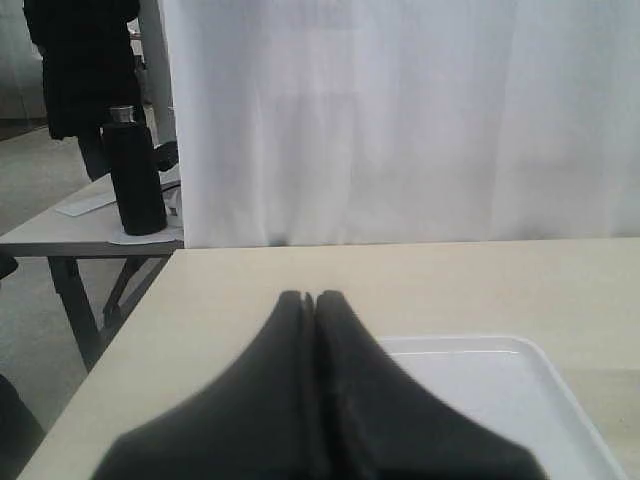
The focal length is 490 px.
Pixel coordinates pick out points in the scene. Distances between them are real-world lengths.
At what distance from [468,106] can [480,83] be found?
0.098 feet

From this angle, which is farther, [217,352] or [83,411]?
[217,352]

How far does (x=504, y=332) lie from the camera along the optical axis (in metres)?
0.494

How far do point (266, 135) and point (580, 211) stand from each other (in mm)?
436

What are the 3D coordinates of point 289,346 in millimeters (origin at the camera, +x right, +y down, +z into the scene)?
(-5, 23, 87)

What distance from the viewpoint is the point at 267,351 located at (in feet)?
0.279

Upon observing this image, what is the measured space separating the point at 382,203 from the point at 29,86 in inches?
168.15

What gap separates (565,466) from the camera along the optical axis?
1.138 feet

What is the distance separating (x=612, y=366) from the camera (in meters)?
0.441

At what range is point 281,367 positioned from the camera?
0.261 ft

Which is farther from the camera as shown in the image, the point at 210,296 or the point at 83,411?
the point at 210,296

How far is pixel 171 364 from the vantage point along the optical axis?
0.471m

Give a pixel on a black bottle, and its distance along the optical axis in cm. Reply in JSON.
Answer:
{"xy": [136, 171], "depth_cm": 85.7}

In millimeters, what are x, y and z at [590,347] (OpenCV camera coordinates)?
(255, 121, 466)

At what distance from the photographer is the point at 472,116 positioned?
24.46 inches

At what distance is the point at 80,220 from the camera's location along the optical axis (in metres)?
0.905

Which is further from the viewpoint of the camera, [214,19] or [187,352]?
[214,19]

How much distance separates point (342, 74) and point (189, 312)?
33.3cm
